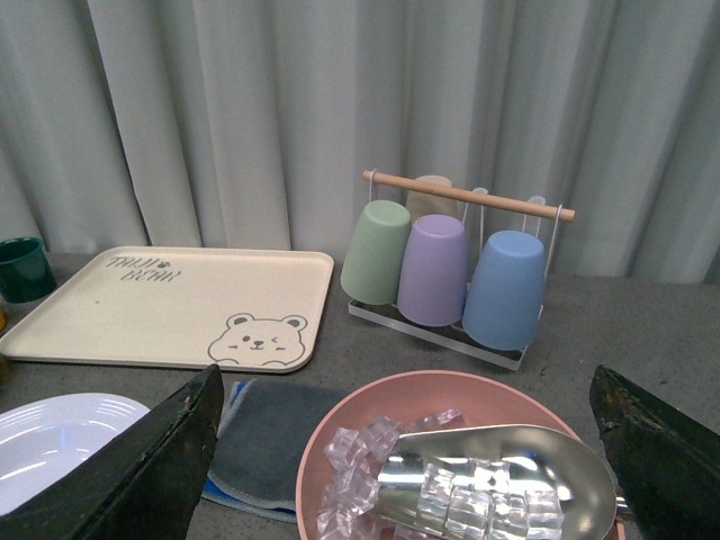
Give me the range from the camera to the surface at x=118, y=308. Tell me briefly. Around 615 mm.
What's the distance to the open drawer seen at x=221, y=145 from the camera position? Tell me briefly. I don't see any open drawer in this image.
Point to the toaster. There isn't a toaster in this view.
